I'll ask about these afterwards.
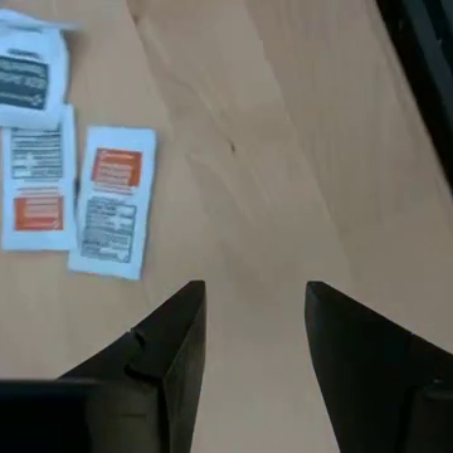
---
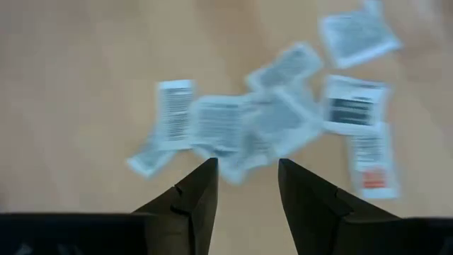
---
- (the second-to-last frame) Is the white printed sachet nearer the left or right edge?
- left
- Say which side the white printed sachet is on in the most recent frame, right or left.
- right
